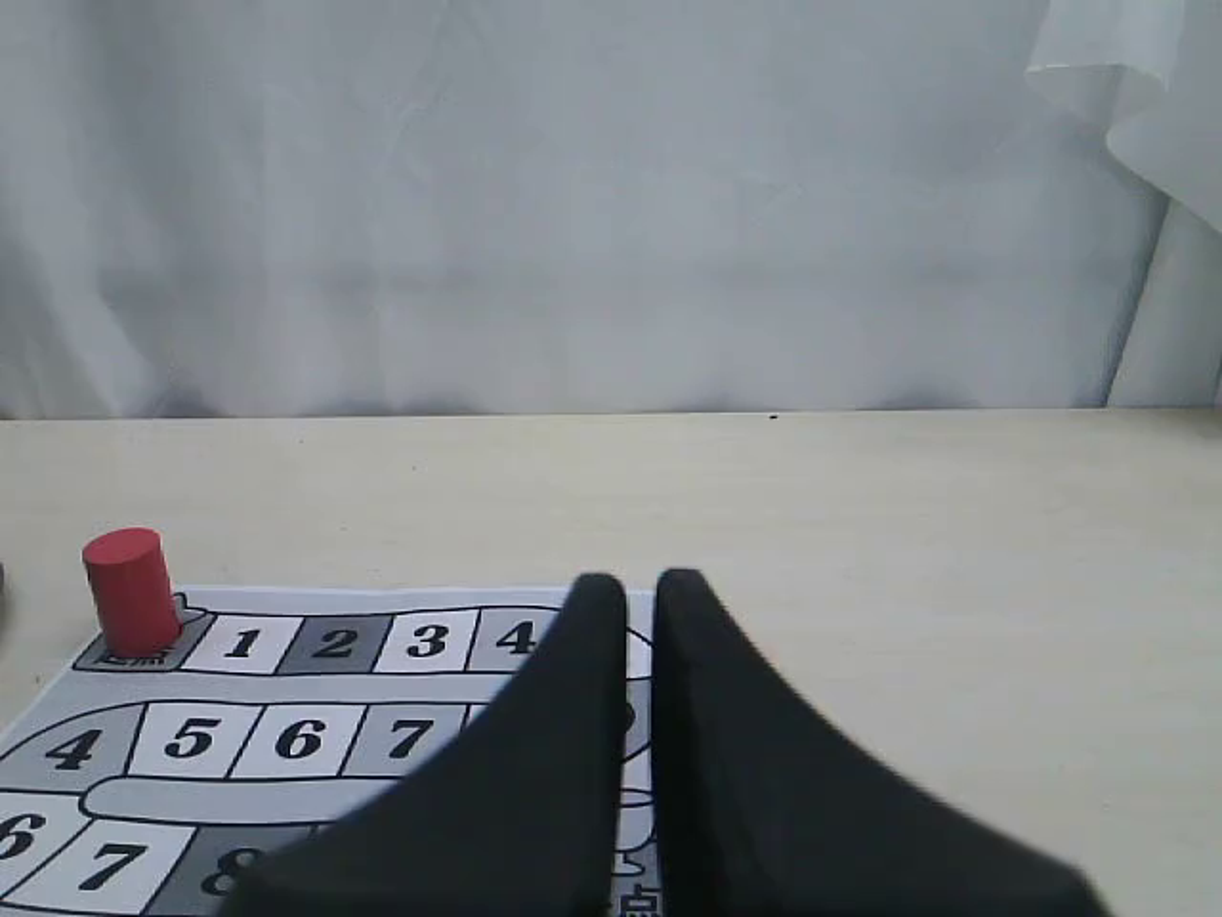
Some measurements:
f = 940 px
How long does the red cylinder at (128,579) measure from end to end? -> 6.4 cm
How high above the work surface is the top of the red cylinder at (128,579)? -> 5.5 cm
